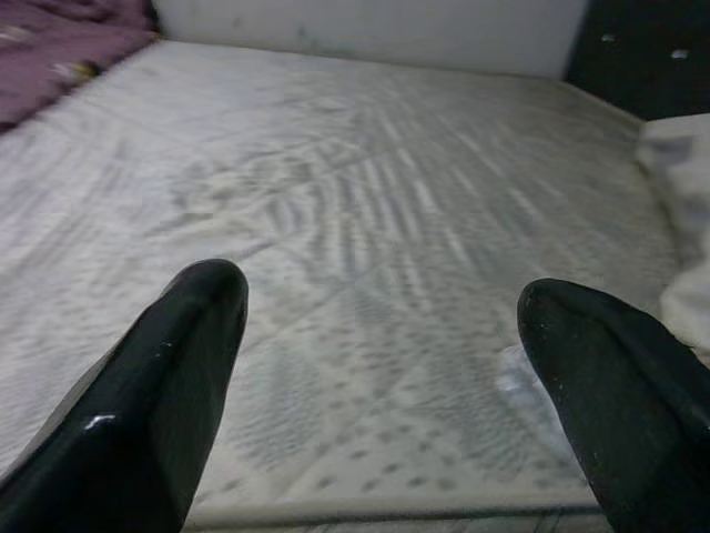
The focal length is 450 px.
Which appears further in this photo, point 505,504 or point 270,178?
point 270,178

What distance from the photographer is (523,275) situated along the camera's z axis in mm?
470

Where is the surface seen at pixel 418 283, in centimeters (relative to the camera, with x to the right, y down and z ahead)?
(5.9, 1.9, 43.6)

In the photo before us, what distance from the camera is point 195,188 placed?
55.4 centimetres

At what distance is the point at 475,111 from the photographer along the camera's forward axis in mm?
1014

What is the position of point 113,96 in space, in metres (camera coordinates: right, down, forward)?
(-0.440, -0.303, 0.810)

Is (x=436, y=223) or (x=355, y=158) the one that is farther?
(x=355, y=158)

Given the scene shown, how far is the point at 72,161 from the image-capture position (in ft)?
1.904

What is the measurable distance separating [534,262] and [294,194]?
296mm

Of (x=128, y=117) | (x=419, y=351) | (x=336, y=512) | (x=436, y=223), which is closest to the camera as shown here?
(x=336, y=512)

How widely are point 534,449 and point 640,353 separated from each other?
0.267 meters

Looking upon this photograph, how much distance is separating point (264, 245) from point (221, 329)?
0.385 meters

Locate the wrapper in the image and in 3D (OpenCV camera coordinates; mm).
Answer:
(519, 376), at (127, 88, 350)

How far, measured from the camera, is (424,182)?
2.109 ft

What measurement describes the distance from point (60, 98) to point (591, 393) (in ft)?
3.056

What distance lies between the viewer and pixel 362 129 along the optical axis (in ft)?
2.647

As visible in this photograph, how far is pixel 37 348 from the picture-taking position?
328 millimetres

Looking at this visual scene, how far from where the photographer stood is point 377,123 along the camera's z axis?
0.841 m
